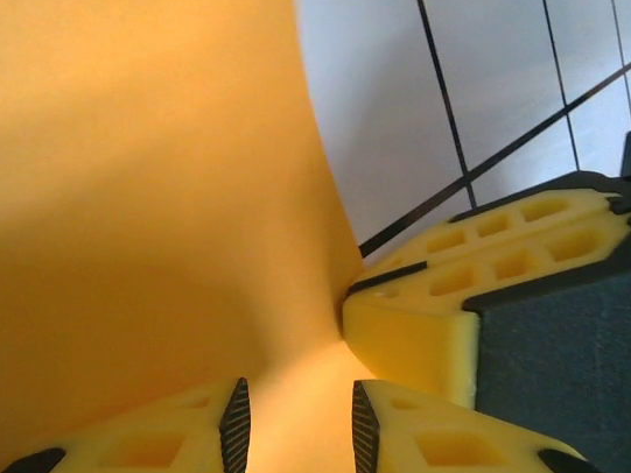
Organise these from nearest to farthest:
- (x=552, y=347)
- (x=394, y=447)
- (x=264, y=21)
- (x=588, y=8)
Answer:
(x=394, y=447), (x=552, y=347), (x=264, y=21), (x=588, y=8)

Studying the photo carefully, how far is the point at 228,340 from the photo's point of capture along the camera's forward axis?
10.0cm

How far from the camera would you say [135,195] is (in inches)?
3.41

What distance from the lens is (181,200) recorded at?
0.093 m

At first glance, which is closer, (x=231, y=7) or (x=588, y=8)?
(x=231, y=7)

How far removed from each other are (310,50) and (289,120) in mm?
21

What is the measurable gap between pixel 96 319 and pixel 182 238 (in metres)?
0.022

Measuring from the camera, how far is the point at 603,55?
26.4cm

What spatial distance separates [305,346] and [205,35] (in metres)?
0.075

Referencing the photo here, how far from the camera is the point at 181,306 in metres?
0.092

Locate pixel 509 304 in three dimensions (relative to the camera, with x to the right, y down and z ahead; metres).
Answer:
(0.035, 0.012, 0.084)

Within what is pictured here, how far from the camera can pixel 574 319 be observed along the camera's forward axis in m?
0.082

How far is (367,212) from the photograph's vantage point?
130 mm

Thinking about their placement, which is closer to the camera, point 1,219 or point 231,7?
point 1,219

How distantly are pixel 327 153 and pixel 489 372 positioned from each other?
6.4 cm

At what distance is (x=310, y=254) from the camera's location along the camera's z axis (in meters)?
0.116

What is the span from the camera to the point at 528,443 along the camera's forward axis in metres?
0.066

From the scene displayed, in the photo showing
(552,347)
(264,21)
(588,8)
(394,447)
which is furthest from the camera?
(588,8)

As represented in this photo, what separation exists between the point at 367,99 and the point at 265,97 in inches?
1.43

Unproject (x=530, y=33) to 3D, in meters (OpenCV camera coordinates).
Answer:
(0.093, -0.089, 0.203)

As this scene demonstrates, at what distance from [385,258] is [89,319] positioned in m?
0.081

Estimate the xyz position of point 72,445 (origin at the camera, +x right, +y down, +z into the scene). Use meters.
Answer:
(-0.034, 0.029, 0.063)

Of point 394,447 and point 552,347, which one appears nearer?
point 394,447
